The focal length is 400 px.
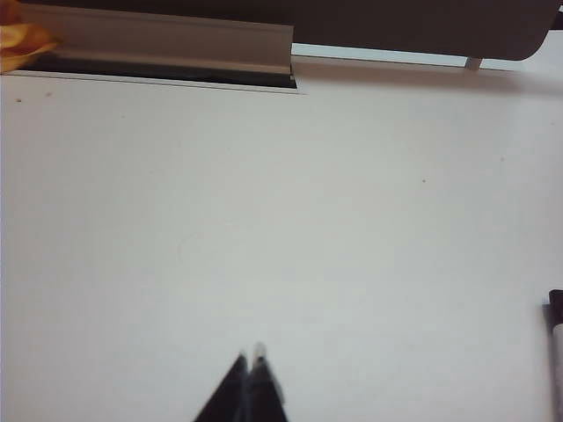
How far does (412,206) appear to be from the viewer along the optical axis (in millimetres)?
353

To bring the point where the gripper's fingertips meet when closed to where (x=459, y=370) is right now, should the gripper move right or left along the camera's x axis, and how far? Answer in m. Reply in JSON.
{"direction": "right", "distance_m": 0.107}

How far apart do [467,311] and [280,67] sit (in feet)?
1.493

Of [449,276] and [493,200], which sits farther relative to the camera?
[493,200]

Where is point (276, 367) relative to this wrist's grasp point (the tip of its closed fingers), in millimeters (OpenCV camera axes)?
(2, 48, 125)

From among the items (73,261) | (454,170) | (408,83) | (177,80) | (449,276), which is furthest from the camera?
(408,83)

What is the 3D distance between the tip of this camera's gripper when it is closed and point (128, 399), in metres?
0.137

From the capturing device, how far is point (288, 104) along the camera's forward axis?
0.499 meters

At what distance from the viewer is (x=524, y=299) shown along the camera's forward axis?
279mm

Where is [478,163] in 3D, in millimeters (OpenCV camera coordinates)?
(202, -52, 428)

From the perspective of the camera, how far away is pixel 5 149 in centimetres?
35.7

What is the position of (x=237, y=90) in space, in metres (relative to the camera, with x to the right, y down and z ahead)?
(-0.066, -0.158, 0.518)

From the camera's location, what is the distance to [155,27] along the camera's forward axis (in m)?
0.557

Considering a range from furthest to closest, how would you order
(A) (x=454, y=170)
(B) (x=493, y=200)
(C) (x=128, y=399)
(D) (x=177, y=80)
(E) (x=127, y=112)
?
(D) (x=177, y=80)
(E) (x=127, y=112)
(A) (x=454, y=170)
(B) (x=493, y=200)
(C) (x=128, y=399)

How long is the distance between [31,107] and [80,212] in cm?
20.1

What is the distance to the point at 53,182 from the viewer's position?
1.074 ft

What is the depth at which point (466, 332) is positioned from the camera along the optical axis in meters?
0.252

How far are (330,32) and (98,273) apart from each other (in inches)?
20.14

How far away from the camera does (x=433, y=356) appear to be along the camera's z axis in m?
0.236

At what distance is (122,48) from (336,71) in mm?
311

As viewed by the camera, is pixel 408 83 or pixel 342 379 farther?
pixel 408 83

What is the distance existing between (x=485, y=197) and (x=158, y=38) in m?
0.473

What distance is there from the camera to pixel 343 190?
363 millimetres

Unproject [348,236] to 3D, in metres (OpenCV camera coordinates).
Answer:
(0.047, 0.019, 0.313)

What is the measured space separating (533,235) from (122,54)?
0.556m

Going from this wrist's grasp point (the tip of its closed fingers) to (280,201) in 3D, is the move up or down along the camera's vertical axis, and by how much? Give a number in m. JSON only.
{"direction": "up", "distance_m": 0.047}

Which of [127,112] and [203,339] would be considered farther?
[127,112]
